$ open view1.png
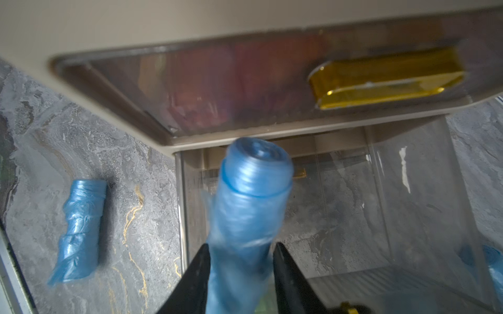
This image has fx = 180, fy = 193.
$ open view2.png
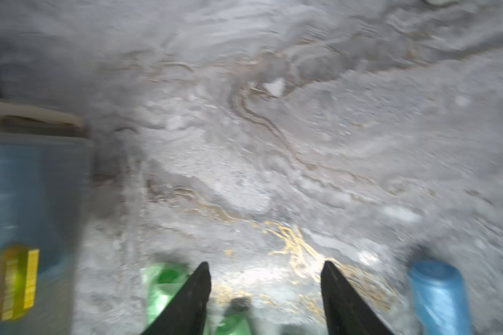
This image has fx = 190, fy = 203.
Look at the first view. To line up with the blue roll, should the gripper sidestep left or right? Left
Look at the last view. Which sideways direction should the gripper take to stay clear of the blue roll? Left
